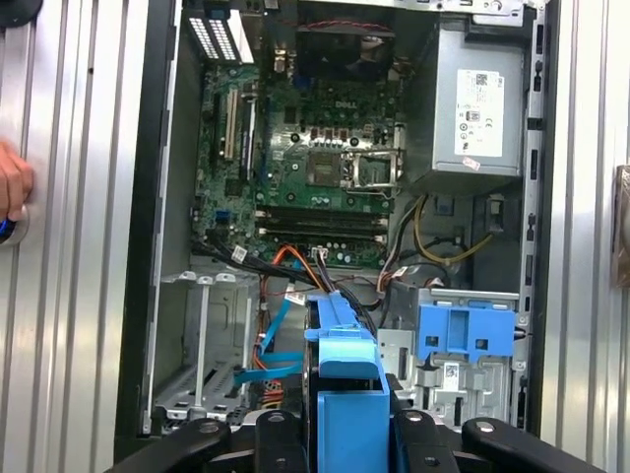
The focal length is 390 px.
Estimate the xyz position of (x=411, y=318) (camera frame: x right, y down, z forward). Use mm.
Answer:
(90, 69, 354)

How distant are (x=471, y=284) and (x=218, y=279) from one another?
1.025 feet

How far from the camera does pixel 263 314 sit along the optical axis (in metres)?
0.428

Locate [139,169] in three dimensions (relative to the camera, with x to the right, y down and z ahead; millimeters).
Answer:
(-148, -62, 330)

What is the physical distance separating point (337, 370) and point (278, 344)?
1.292 ft

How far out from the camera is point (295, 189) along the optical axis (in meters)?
0.488

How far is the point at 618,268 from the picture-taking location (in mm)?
496

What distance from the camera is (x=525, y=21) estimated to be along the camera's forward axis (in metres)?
0.340

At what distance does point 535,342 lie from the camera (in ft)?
1.088

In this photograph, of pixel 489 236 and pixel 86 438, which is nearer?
pixel 489 236

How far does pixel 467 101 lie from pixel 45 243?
526 millimetres

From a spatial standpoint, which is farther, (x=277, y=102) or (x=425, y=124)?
(x=277, y=102)

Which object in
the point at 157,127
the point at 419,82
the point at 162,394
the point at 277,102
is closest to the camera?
the point at 157,127

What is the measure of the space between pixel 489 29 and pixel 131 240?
14.22 inches

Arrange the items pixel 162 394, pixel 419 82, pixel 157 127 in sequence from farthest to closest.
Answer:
pixel 419 82, pixel 162 394, pixel 157 127

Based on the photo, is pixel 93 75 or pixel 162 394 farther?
pixel 93 75

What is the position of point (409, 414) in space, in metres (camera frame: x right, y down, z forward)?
(0.029, 0.052, 0.118)

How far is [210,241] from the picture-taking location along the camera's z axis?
0.473m

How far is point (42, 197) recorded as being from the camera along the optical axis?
50.4 centimetres

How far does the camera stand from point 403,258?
0.492 meters

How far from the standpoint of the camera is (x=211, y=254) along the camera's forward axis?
0.432 metres

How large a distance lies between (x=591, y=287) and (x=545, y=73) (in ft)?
1.016

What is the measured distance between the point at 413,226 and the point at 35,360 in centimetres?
51.5
